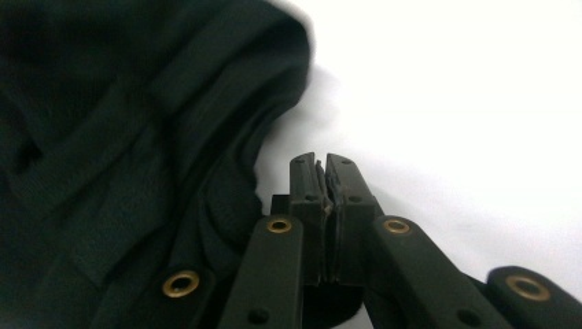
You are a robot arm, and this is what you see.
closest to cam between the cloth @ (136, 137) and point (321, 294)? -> point (321, 294)
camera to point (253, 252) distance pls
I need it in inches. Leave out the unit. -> 2.5
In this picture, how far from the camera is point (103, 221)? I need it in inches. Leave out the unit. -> 4.0
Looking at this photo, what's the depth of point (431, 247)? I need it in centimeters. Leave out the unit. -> 6.3
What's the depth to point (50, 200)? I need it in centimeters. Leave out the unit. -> 10.2
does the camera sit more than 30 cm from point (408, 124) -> no
